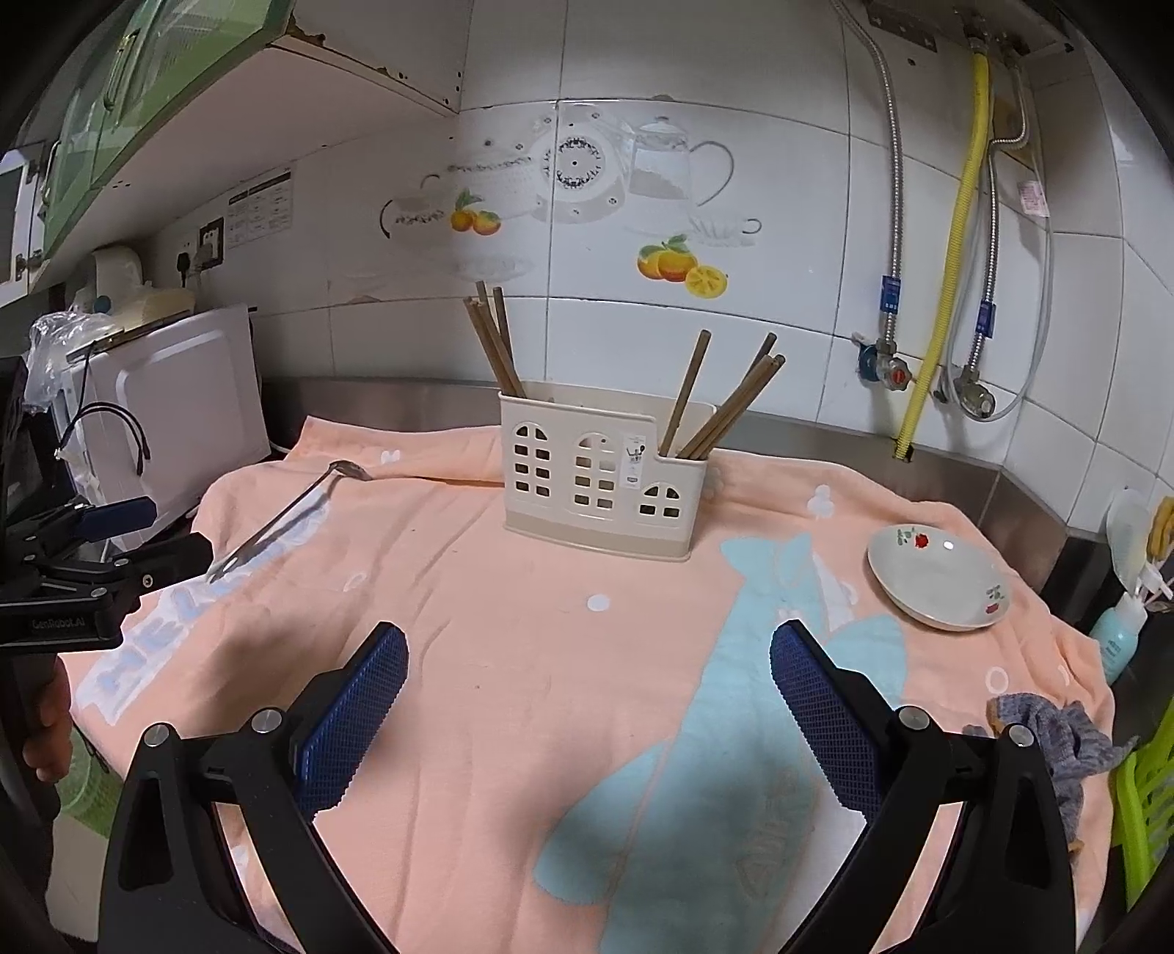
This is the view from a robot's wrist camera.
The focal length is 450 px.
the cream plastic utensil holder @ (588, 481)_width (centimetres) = 19
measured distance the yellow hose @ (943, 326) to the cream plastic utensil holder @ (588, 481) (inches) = 17
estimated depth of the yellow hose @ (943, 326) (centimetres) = 36
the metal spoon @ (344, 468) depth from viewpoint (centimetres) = 49
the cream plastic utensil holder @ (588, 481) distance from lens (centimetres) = 41
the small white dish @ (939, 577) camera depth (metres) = 0.38
